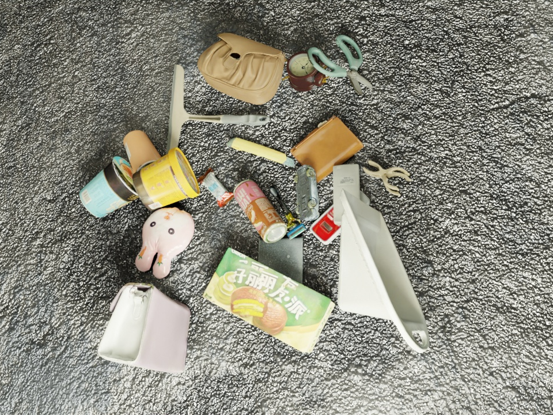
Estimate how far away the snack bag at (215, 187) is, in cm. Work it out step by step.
Edges: (203, 174), (228, 202)
True span across the view ≈ 8.5 cm
Span in pixels = sqrt((228 - 203)^2 + (202 - 174)^2) = 38 px
Focal length ≈ 530 px
Distance = focal length * true span / span in pixels = 530 * 8.5 / 38 = 118.6 cm
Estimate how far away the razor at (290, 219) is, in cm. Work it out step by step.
Edges: (270, 187), (304, 231)
True span across the view ≈ 12.0 cm
Span in pixels = sqrt((304 - 270)^2 + (231 - 187)^2) = 56 px
Distance = focal length * true span / span in pixels = 530 * 12.0 / 56 = 113.6 cm
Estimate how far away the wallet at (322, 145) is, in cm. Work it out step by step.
Edges: (301, 164), (346, 126)
True span across the view ≈ 13.1 cm
Span in pixels = sqrt((346 - 301)^2 + (164 - 126)^2) = 59 px
Distance = focal length * true span / span in pixels = 530 * 13.1 / 59 = 117.7 cm
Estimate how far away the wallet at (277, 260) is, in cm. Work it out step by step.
Edges: (257, 260), (303, 260)
True span across the view ≈ 9.6 cm
Span in pixels = 303 - 257 = 46 px
Distance = focal length * true span / span in pixels = 530 * 9.6 / 46 = 110.6 cm
